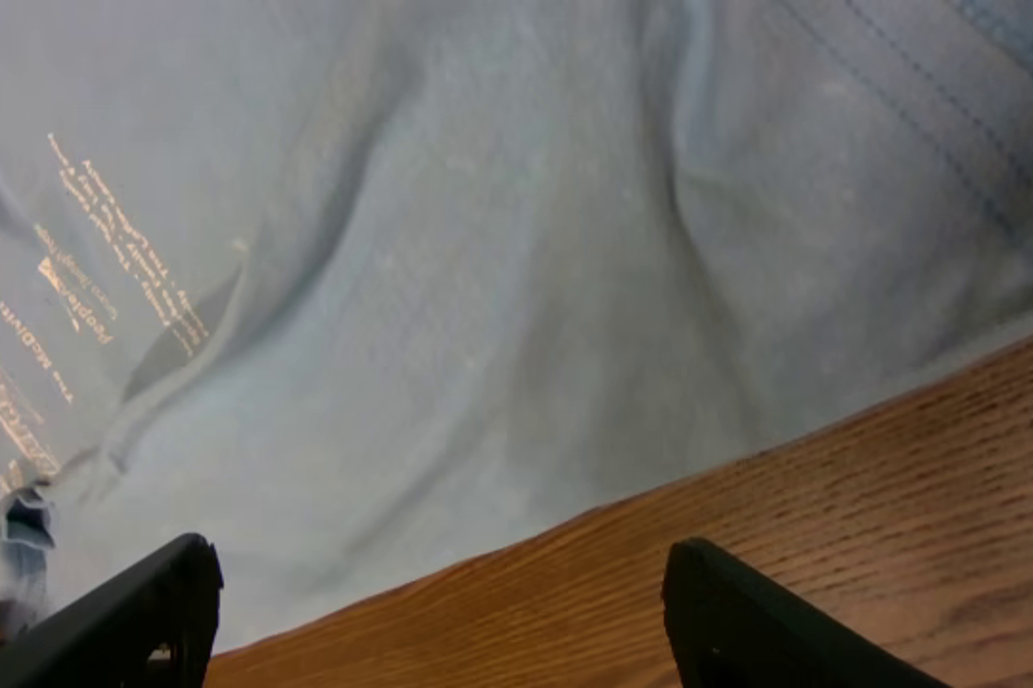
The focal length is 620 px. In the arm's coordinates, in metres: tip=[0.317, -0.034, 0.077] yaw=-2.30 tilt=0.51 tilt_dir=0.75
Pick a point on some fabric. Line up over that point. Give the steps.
Fabric: at (351, 278)
Going straight down, the gripper lands at: (601, 365)
Offset right in the image ≈ -0.083 m
Offset up in the image ≈ 0.013 m
Image right, in the arm's axes = (cos(yaw), sin(yaw)) = (cos(-2.30), sin(-2.30)) = (-0.666, -0.746)
Image up, in the arm's axes = (-sin(yaw), cos(yaw)) = (0.746, -0.666)
Move = offset right · image right + offset up · image up = -0.083 · (-0.666, -0.746) + 0.013 · (0.746, -0.666) = (0.065, 0.053) m
Goal = tip + move = (0.317, -0.034) + (0.065, 0.053) = (0.382, 0.019) m
Distance to move = √(0.065² + 0.053²) = 0.084 m
Lined up already (within 0.02 m)? 0.084 ≥ 0.02, so no
